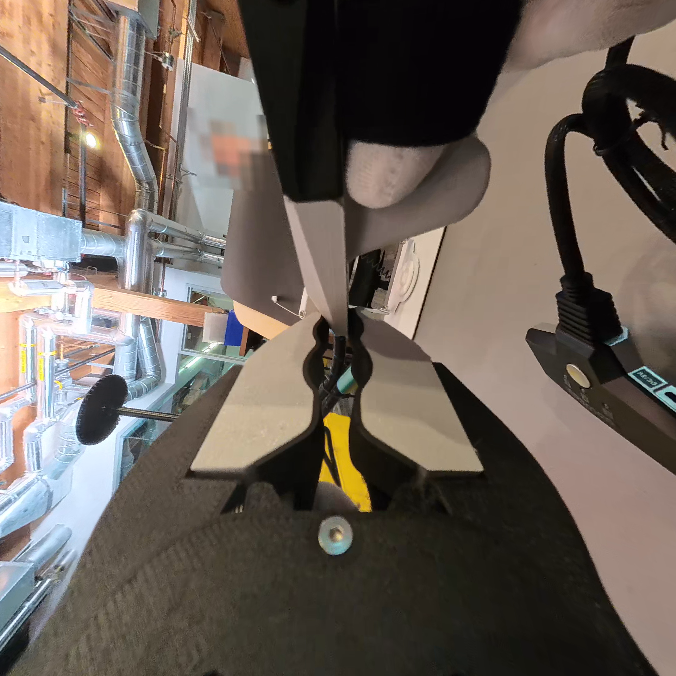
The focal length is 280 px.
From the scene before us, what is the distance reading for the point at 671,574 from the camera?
0.130m

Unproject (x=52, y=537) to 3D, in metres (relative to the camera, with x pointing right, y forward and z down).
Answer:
(-2.887, 2.866, 2.012)

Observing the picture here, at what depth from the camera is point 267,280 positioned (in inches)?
20.80

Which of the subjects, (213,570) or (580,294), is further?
(580,294)

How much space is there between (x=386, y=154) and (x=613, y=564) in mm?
229

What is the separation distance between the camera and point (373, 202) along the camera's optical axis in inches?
2.98

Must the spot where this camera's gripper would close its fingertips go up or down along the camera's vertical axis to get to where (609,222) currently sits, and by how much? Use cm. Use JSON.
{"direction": "up", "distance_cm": 6.6}

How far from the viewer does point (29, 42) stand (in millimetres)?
2126

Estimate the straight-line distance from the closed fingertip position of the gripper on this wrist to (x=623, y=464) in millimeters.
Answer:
175

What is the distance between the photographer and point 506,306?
0.868ft

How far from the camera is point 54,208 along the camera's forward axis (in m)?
2.443

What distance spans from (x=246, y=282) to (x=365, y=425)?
55.3cm

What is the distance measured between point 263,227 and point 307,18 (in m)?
0.525

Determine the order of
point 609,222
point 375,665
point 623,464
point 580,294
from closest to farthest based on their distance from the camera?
point 375,665, point 580,294, point 623,464, point 609,222

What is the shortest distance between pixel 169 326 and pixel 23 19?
2.828 m

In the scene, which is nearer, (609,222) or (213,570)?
(213,570)

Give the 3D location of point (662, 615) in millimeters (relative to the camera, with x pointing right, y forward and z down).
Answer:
(149, 130, 127)

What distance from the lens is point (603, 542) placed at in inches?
6.18

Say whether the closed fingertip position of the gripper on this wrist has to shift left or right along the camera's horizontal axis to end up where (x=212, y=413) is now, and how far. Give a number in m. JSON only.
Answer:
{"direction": "left", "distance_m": 0.034}

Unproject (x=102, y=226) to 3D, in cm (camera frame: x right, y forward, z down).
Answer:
(-275.1, 331.0, -129.6)

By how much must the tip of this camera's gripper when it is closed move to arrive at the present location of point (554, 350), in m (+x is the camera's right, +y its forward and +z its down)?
(0.119, 0.014, 0.018)

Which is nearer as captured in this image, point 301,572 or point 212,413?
point 301,572

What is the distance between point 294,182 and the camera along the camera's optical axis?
0.225ft

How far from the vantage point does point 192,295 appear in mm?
4191

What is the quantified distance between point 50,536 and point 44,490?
721 mm

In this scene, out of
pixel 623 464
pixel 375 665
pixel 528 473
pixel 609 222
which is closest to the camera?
pixel 375 665

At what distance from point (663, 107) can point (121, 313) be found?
3.530 m
